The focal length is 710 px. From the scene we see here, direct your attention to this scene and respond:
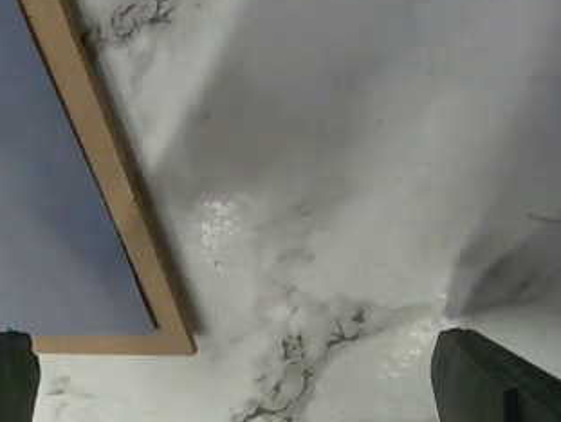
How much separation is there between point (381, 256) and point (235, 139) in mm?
41

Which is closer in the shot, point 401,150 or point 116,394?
point 401,150

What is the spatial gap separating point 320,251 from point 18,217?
0.275 feet

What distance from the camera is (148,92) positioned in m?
0.156

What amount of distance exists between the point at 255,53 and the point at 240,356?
82 mm

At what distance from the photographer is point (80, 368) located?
0.210 meters

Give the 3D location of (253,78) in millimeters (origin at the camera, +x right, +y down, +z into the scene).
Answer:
(-6, -27, 146)

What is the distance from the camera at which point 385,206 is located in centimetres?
15.0

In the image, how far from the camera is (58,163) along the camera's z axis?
17.4 centimetres

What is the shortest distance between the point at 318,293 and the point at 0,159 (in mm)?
87

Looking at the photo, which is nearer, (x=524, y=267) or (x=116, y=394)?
(x=524, y=267)

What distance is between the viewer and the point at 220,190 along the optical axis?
162mm

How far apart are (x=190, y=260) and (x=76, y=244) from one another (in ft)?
0.109

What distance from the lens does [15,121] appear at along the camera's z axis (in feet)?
0.564

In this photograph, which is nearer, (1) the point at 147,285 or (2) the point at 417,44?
(2) the point at 417,44

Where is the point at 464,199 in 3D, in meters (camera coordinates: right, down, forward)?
(0.037, -0.002, 0.144)

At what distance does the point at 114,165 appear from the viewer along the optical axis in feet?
0.547

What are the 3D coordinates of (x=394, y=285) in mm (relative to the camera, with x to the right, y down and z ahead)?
(25, 17, 159)

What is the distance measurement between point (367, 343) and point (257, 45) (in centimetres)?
7.4

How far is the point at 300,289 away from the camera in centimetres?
16.8

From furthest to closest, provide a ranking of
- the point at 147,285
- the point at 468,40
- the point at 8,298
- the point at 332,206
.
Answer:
1. the point at 8,298
2. the point at 147,285
3. the point at 332,206
4. the point at 468,40

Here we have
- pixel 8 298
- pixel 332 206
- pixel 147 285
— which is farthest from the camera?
pixel 8 298

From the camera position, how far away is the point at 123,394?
210 mm
